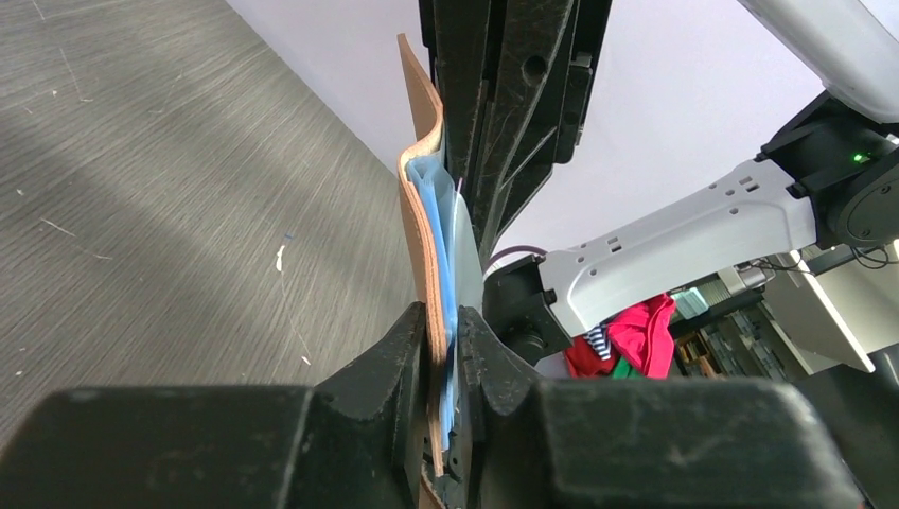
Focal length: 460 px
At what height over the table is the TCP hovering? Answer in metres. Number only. 0.188
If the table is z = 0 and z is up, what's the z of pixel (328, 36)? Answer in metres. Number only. 0.054
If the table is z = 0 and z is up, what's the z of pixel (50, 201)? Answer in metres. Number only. 0.000
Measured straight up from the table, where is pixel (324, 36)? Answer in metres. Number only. 0.051
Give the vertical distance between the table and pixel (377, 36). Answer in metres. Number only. 0.099
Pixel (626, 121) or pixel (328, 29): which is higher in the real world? pixel (626, 121)
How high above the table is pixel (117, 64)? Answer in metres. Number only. 0.000
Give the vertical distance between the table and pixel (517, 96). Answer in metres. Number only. 0.241
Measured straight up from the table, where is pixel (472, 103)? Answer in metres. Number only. 0.227
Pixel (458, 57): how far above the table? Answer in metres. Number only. 0.232
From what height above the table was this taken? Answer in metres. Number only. 0.261
